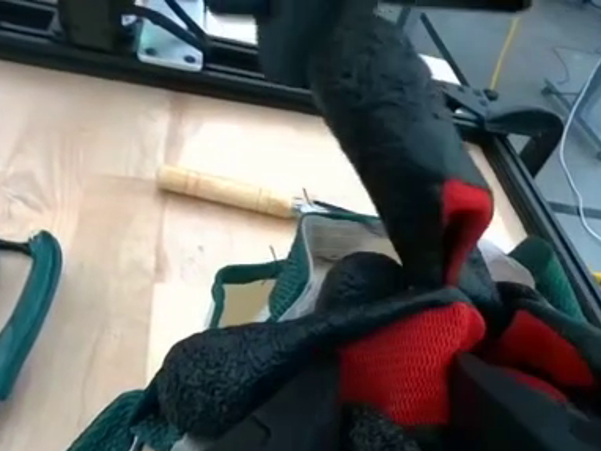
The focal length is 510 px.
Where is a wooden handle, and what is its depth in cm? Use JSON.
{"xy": [184, 181], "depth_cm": 34.3}
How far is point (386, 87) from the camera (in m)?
0.102
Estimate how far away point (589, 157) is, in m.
2.573
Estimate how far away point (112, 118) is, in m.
0.377
